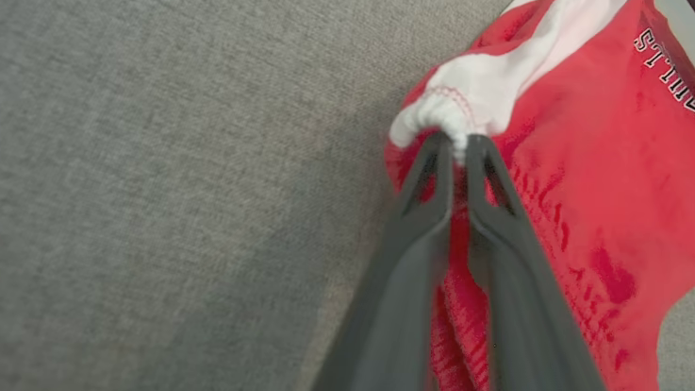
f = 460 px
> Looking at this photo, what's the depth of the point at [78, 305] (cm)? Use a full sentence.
In camera coordinates, the point at [78, 305] has a depth of 10cm.
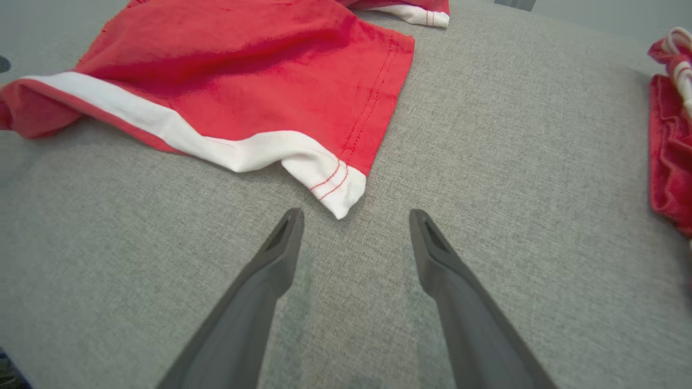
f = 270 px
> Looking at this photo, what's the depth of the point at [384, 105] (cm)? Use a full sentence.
In camera coordinates, the point at [384, 105] has a depth of 16cm.
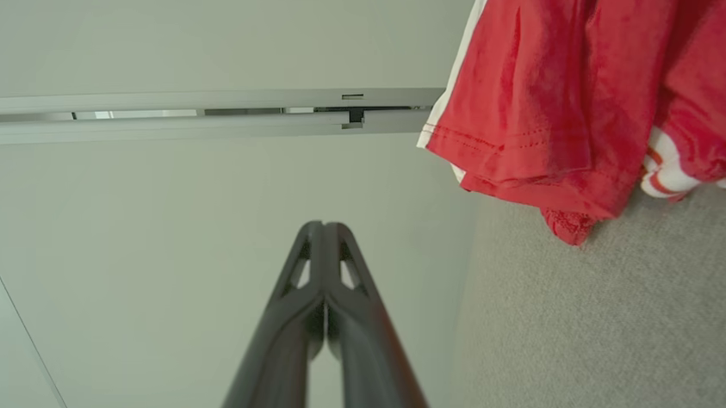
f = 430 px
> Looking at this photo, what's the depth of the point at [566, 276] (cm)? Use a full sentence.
In camera coordinates, the point at [566, 276] has a depth of 21cm.
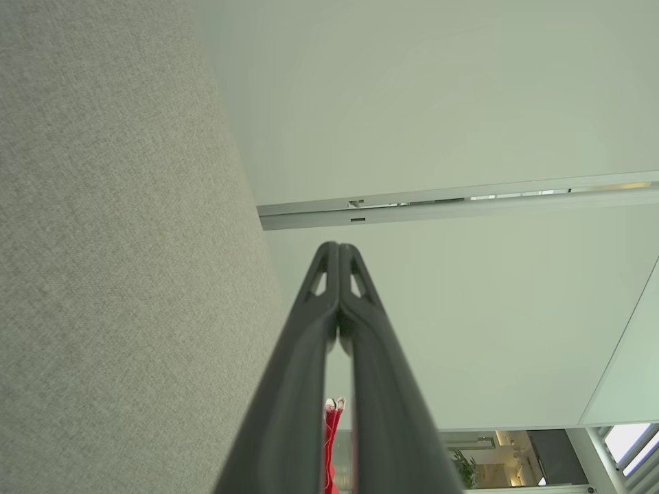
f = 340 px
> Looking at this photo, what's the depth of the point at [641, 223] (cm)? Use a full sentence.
In camera coordinates, the point at [641, 223] has a depth of 74cm.
